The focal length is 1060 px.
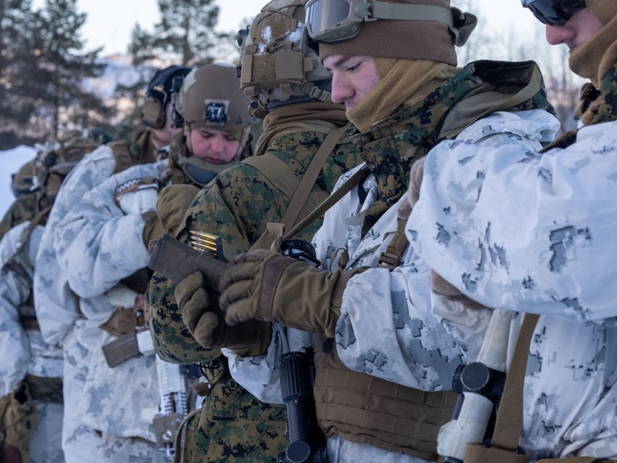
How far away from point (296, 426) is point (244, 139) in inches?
93.1

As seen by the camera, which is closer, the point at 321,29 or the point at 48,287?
the point at 321,29

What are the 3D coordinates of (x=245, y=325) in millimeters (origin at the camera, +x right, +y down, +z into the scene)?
(-160, 240, 2712)

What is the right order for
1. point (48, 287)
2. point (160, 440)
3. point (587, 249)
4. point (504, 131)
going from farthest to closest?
1. point (48, 287)
2. point (160, 440)
3. point (504, 131)
4. point (587, 249)

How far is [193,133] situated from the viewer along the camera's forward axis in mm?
4735

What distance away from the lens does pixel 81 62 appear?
115ft

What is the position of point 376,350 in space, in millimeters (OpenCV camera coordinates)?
(150, 263, 2373)

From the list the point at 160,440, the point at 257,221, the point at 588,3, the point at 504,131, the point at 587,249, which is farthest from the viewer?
the point at 160,440

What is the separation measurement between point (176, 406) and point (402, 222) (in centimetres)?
248

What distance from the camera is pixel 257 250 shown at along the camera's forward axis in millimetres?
2496

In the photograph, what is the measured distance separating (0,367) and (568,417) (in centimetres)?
532

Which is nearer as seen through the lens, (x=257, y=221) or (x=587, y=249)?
(x=587, y=249)

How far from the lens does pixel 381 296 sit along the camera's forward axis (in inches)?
93.0

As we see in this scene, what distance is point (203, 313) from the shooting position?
106 inches

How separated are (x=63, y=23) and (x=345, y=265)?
34368mm

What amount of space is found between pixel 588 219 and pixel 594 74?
1.81 feet

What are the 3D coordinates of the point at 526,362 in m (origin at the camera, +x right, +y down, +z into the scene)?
(0.38, 0.23, 1.88)

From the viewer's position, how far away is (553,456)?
1886 mm

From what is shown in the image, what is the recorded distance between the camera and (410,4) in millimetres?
2780

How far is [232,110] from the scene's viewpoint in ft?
15.2

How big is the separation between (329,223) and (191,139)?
1.92 meters

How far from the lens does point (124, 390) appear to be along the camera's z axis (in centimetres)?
491

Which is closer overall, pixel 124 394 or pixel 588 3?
pixel 588 3
